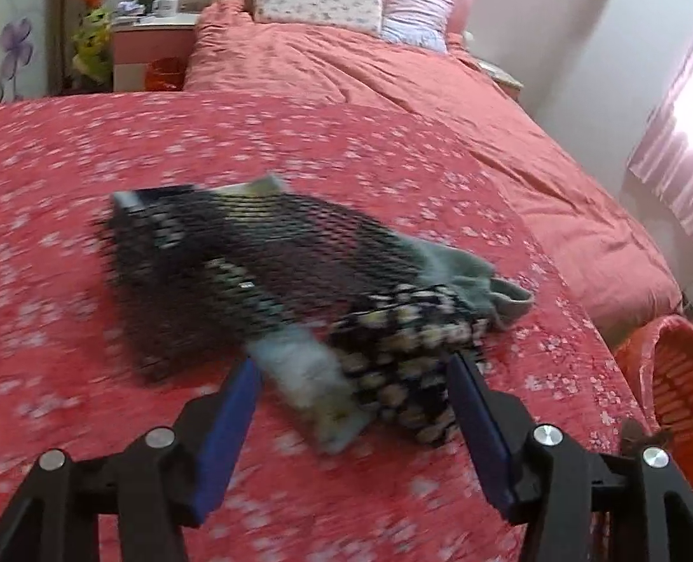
**Question:** camera to the pale wrapper seen at x=320, y=393 distance pls
(1) 15.8 centimetres (2) 7.7 centimetres (3) 32.4 centimetres (4) 66.4 centimetres
**Answer:** (1) 15.8 centimetres

**Question:** From this vantage point, how far off is the dark floral cloth seen at x=409, y=361?
(1) 28.8 centimetres (2) 57.9 centimetres (3) 14.4 centimetres (4) 7.2 centimetres
**Answer:** (3) 14.4 centimetres

**Question:** Between pixel x=102, y=388 and the grey sock seen at x=479, y=285, which is further from where the shot was taken?
(1) pixel x=102, y=388 (2) the grey sock seen at x=479, y=285
**Answer:** (2) the grey sock seen at x=479, y=285

**Question:** In this image, which is closer: pixel x=198, y=24 or pixel x=452, y=527?
(1) pixel x=452, y=527 (2) pixel x=198, y=24
**Answer:** (1) pixel x=452, y=527

**Question:** Between pixel x=459, y=233 and pixel x=202, y=291, which is further from where the shot was taken?
(1) pixel x=459, y=233 (2) pixel x=202, y=291
**Answer:** (1) pixel x=459, y=233

**Question:** Quick one: depth of pixel x=302, y=296?
(1) 34.8 centimetres (2) 69.4 centimetres (3) 17.4 centimetres
**Answer:** (3) 17.4 centimetres

**Question:** I want to know how far pixel x=477, y=58 is from the camera.
(1) 408.0 centimetres (2) 218.9 centimetres
**Answer:** (2) 218.9 centimetres

